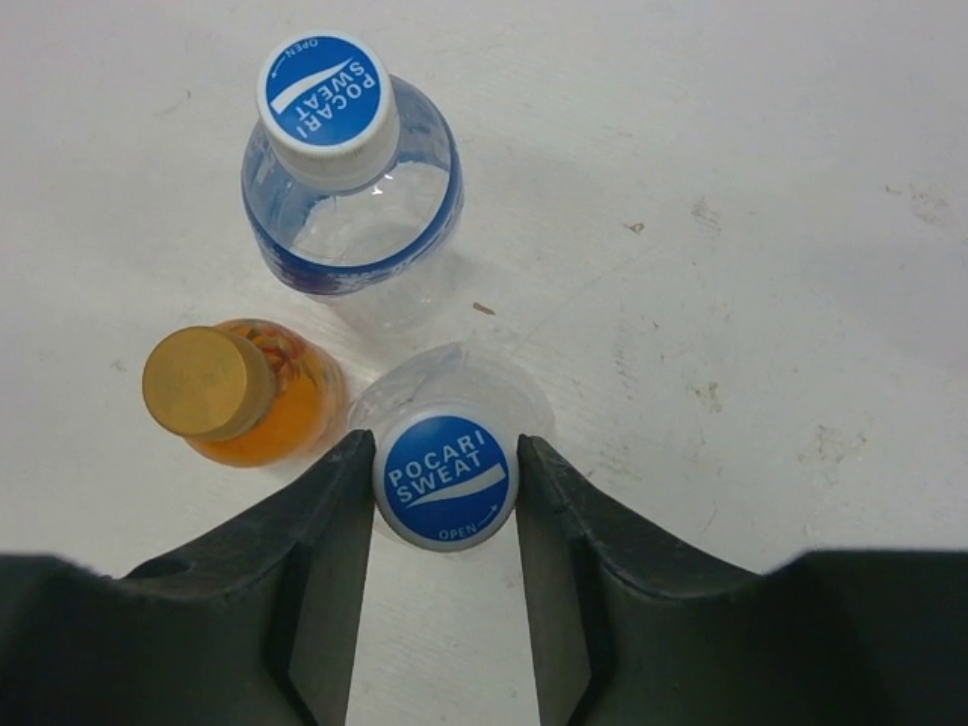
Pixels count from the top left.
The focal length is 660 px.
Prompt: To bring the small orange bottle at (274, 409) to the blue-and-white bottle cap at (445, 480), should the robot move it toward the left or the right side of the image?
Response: Right.

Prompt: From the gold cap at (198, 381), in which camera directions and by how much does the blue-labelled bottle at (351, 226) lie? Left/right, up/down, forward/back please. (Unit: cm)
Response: 6.0 centimeters to the right, 4.3 centimeters up and 5.0 centimeters back.

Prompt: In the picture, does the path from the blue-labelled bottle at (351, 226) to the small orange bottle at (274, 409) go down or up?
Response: Down.

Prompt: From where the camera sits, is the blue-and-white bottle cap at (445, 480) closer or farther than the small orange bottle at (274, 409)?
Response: Closer.

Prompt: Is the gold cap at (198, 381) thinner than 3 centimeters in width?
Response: Nope.

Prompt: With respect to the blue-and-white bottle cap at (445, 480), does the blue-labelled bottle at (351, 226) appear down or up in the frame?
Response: Up.

